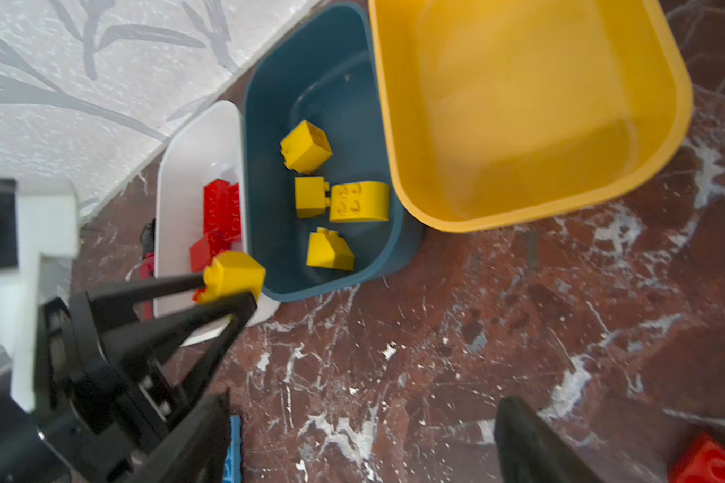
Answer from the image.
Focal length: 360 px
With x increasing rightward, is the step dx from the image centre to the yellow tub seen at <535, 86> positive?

yes

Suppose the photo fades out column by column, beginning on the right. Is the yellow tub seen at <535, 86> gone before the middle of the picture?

yes

